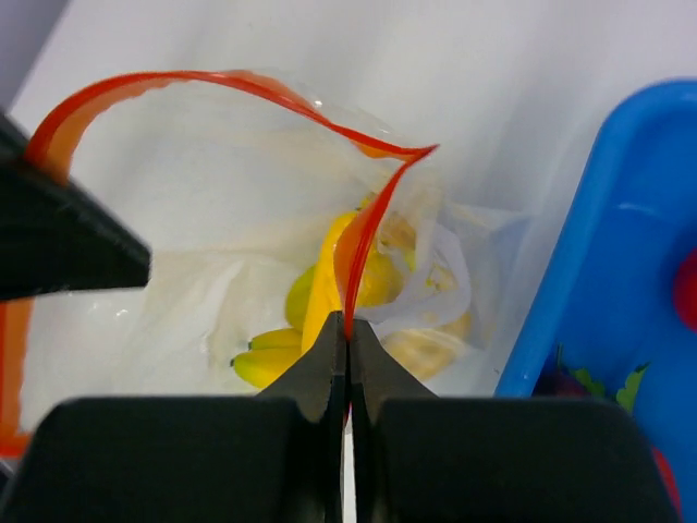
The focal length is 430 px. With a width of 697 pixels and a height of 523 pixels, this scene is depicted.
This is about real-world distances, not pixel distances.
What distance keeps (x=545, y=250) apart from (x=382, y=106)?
0.201 meters

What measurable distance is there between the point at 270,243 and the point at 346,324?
304mm

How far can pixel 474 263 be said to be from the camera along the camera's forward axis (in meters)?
0.372

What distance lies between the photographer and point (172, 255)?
44.1 centimetres

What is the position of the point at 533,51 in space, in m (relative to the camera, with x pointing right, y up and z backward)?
(0.163, 0.194, -0.383)

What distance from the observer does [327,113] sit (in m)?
0.423

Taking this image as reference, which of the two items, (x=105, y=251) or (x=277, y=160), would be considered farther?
(x=277, y=160)

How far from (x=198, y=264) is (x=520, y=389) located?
1.069 ft

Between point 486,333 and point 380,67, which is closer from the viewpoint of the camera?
point 486,333

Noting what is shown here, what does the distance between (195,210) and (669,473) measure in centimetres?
46.4

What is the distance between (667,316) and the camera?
0.328 meters

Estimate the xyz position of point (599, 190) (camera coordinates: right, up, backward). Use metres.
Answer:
(0.139, 0.043, -0.238)

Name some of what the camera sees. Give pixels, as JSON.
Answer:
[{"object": "zipper strip", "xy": [365, 234]}]

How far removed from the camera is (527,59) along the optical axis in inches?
15.09

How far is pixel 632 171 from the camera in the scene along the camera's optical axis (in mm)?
300

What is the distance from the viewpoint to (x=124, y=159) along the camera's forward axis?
1.566 feet

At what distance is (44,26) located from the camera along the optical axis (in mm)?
541

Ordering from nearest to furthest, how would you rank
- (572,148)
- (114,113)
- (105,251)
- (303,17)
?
(105,251) < (572,148) < (303,17) < (114,113)
